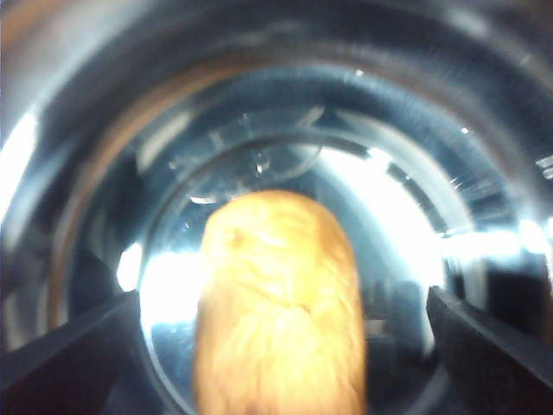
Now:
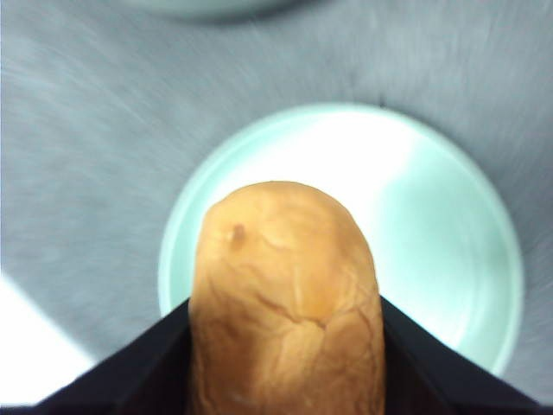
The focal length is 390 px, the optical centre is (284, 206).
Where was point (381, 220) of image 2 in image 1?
out of view
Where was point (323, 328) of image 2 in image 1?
moved
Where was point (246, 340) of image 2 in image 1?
moved
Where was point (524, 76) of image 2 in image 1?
out of view
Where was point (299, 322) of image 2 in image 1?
moved
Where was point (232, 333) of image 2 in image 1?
moved
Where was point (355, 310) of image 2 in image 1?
moved
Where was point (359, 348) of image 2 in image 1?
moved
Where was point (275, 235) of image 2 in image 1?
moved
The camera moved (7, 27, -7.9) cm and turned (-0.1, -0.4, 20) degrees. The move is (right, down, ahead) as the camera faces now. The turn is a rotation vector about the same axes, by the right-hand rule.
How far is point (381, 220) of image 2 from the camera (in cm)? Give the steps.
Same point in image 1: out of view, so can't triangulate
Depth by eye ≈ 23.9 cm
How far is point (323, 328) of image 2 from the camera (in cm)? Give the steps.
Same point in image 1: it moved, so can't triangulate
Depth by eye ≈ 8.1 cm
